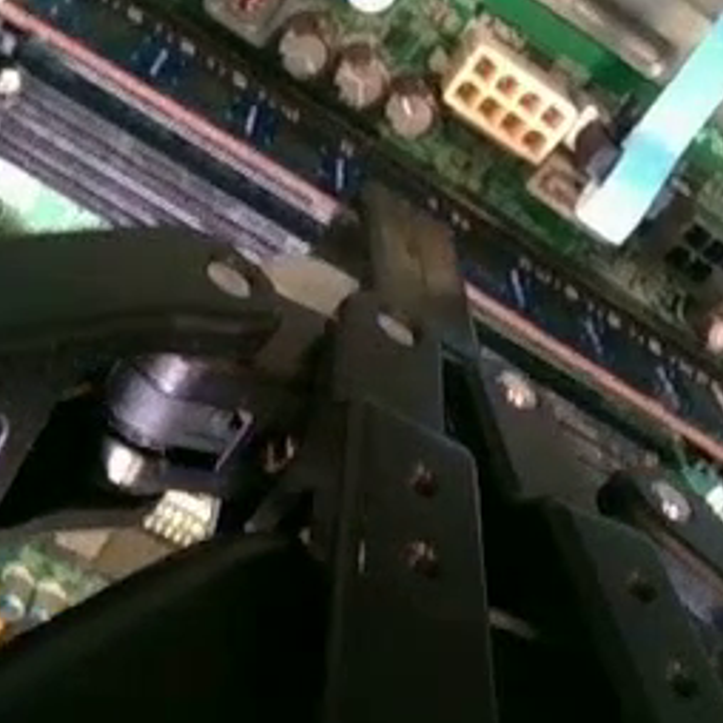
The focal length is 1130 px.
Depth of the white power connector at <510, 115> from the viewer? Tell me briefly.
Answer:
The range from the camera to the white power connector at <510, 115> is 17.2 cm.
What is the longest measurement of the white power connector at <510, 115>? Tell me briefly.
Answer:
The real-world length of the white power connector at <510, 115> comes to approximately 2.1 cm.
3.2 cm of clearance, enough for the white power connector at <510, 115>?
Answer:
yes
